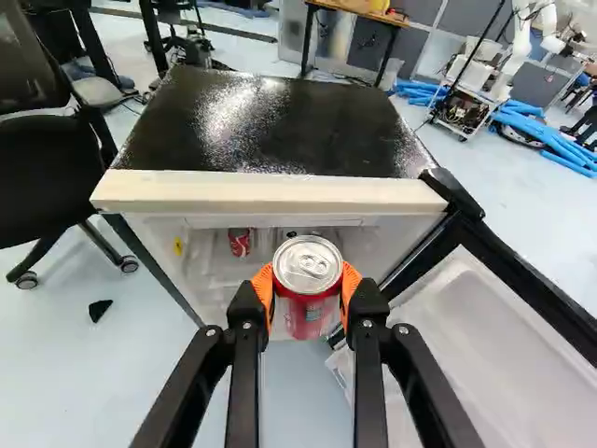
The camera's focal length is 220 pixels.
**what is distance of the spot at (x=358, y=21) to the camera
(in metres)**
2.52 metres

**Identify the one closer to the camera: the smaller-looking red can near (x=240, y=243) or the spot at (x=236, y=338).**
the spot at (x=236, y=338)

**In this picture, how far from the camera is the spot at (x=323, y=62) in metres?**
2.90 metres

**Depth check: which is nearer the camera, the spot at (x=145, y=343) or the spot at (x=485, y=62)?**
the spot at (x=145, y=343)

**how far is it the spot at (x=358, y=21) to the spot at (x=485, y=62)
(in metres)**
1.43 metres

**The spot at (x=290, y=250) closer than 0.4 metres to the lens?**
yes

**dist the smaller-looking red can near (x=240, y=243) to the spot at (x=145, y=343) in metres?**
0.62 metres

